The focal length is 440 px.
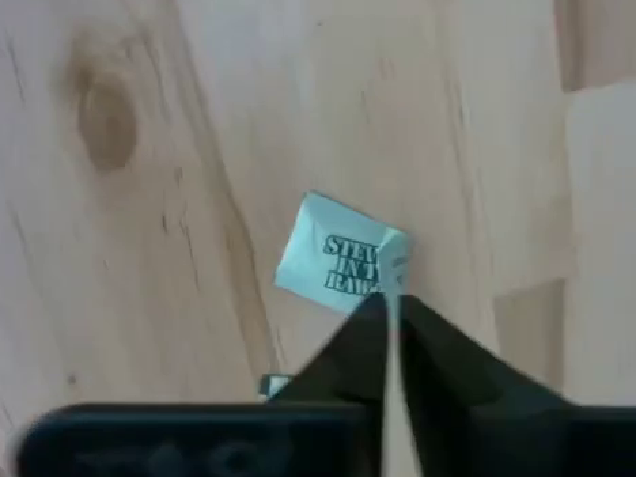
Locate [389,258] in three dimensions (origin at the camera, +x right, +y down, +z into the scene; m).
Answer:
(0.027, 0.008, 0.164)

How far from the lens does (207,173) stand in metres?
0.155

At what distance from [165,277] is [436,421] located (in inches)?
4.40

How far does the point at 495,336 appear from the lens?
179mm

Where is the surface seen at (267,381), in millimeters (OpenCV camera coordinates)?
(-19, 55, 170)

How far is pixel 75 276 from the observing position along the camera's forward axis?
156 mm

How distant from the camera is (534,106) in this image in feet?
0.536

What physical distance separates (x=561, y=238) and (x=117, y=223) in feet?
0.558

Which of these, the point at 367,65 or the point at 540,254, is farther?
the point at 540,254

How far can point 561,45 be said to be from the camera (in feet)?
0.525

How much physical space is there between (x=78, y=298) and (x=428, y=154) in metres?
0.134

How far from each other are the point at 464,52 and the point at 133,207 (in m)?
0.129

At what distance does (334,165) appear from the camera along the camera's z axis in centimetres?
15.9

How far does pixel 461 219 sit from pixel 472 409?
11.7 cm

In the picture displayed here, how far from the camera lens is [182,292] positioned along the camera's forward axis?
0.161 meters

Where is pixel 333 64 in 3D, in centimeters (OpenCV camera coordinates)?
(0.6, -6.0, 15.3)

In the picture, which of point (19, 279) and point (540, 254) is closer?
point (19, 279)

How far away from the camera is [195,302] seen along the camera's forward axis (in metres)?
0.162

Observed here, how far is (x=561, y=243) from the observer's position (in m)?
0.175

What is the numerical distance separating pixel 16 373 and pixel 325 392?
0.145 meters
